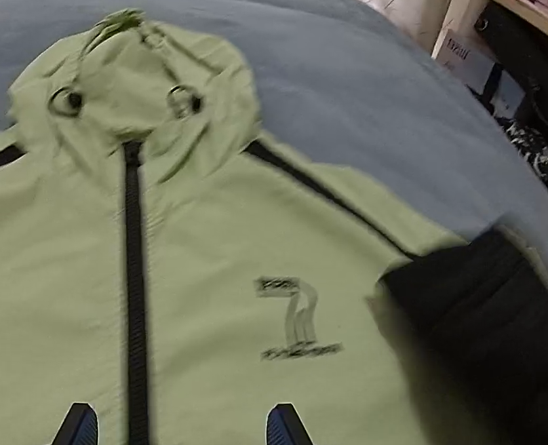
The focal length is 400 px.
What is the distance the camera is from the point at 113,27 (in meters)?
0.44

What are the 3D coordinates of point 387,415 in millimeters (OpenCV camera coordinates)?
(73, 108, 215)

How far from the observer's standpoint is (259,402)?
0.20 m

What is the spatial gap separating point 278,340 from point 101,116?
0.795ft

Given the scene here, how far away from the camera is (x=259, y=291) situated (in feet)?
0.84

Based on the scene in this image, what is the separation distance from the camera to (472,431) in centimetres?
21.9

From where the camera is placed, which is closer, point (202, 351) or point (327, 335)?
point (202, 351)

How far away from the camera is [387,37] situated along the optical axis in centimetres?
80.7

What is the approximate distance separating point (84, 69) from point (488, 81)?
3.593 ft

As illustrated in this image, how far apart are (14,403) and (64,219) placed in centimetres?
13.4

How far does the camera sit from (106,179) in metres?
0.29

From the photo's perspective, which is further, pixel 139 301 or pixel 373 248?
pixel 373 248

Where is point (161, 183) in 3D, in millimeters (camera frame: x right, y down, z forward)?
(-83, -31, 297)

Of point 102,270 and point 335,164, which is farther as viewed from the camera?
point 335,164

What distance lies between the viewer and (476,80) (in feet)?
3.51

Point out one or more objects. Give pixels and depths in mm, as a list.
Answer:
- printed logo [299, 320]: 248 mm
- black zipper [134, 300]: 225 mm
- hood [126, 84]: 361 mm
- grey-blue bed [310, 38]: 632 mm

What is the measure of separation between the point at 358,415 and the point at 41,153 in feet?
0.96

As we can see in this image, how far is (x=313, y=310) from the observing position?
0.26 metres
